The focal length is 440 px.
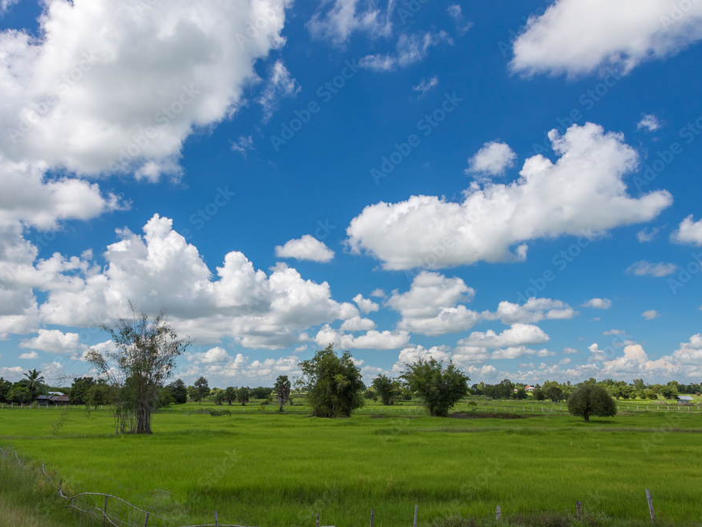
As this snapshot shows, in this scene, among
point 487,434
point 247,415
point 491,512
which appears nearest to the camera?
point 491,512

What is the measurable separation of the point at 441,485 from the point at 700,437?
99.2 feet

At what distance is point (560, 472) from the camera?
765 inches

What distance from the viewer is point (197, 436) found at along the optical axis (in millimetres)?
33410

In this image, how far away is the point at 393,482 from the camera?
1672cm

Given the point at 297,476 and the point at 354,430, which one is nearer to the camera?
the point at 297,476

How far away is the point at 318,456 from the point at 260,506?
9.87m

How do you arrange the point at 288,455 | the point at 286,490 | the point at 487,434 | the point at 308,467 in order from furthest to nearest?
the point at 487,434
the point at 288,455
the point at 308,467
the point at 286,490

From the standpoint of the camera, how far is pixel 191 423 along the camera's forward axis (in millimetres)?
52025

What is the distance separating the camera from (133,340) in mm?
37623

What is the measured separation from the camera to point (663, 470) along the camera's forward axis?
20.0 m

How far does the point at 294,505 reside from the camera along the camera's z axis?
1465 cm

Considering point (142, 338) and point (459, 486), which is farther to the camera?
point (142, 338)

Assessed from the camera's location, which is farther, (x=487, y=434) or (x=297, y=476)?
(x=487, y=434)

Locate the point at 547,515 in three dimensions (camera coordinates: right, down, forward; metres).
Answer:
(5.88, 7.54, 12.86)

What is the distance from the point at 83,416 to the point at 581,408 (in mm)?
71003

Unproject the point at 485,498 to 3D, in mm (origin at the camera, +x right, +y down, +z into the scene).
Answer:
(4741, 8318, 15241)

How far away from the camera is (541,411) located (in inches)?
2952

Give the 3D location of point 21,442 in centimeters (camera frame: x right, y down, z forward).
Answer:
(-2174, 1184, 2935)

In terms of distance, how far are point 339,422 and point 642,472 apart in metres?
35.0

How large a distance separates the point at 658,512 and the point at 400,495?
826cm

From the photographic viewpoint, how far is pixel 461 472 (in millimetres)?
19074

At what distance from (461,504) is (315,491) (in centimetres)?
531
